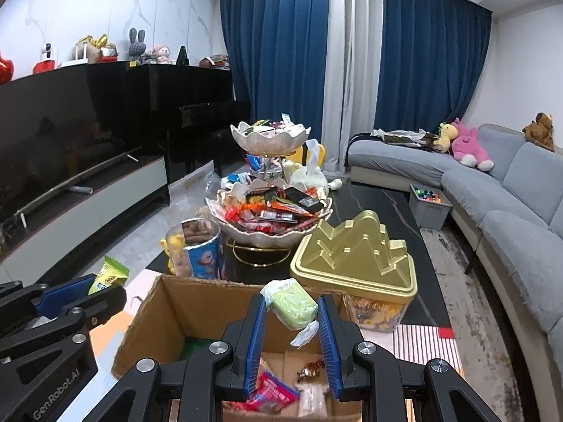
In screen terms, is the stand at pixel [268, 215] up or down from the pale green wrapped sweet?
up
The pale green wrapped sweet narrower than 30 mm?
yes
For the stand at pixel [268, 215] to reach the pale green wrapped sweet, which depth direction relative to the camera is needed: farther or closer?
closer
